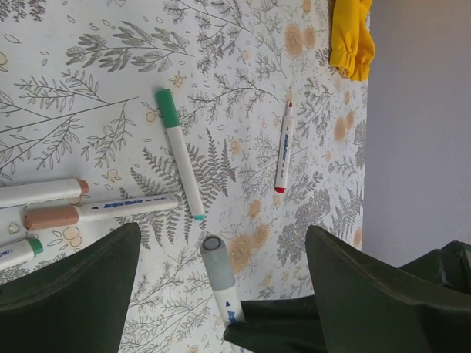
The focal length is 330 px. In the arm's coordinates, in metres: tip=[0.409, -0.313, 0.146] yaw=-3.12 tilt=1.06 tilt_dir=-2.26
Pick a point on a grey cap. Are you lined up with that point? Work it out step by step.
Grey cap: at (216, 266)
Where the gripper would land, going straight down: (82, 195)
Offset right in the image ≈ 0.005 m
Offset up in the image ≈ -0.021 m
Image right, in the arm's axes = (cos(yaw), sin(yaw)) = (cos(-3.12), sin(-3.12)) = (-1.000, -0.022)
Image up, in the arm's axes = (-sin(yaw), cos(yaw)) = (0.022, -1.000)
Move = offset right * image right + offset up * image up = 0.005 * (-1.000, -0.022) + (-0.021) * (0.022, -1.000) = (-0.005, 0.021) m
Goal = tip + move = (0.409, -0.313) + (-0.005, 0.021) = (0.404, -0.292) m
Length of the move = sqrt((-0.005)^2 + 0.021^2) = 0.022 m
Lined up (within 0.02 m)? 0.022 >= 0.02, so no
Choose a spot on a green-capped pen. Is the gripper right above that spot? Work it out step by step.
Green-capped pen: at (179, 154)
Where the gripper would land, going straight down: (82, 195)
Offset right in the image ≈ 0.082 m
Offset up in the image ≈ 0.026 m
Image right, in the arm's axes = (cos(yaw), sin(yaw)) = (cos(-3.12), sin(-3.12)) = (-1.000, -0.022)
Image up, in the arm's axes = (-sin(yaw), cos(yaw)) = (0.022, -1.000)
Move = offset right * image right + offset up * image up = 0.082 * (-1.000, -0.022) + 0.026 * (0.022, -1.000) = (-0.081, -0.028) m
Goal = tip + move = (0.409, -0.313) + (-0.081, -0.028) = (0.328, -0.341) m
Length of the move = sqrt((-0.081)^2 + (-0.028)^2) = 0.086 m
Lined up (within 0.02 m)? 0.086 >= 0.02, so no
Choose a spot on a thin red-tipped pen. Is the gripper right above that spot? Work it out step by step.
Thin red-tipped pen: at (283, 147)
Where the gripper would land, going straight down: (82, 195)
Offset right in the image ≈ 0.248 m
Offset up in the image ≈ 0.029 m
Image right, in the arm's axes = (cos(yaw), sin(yaw)) = (cos(-3.12), sin(-3.12)) = (-1.000, -0.022)
Image up, in the arm's axes = (-sin(yaw), cos(yaw)) = (0.022, -1.000)
Move = offset right * image right + offset up * image up = 0.248 * (-1.000, -0.022) + 0.029 * (0.022, -1.000) = (-0.247, -0.034) m
Goal = tip + move = (0.409, -0.313) + (-0.247, -0.034) = (0.162, -0.347) m
Length of the move = sqrt((-0.247)^2 + (-0.034)^2) = 0.249 m
Lined up (within 0.02 m)? 0.249 >= 0.02, so no
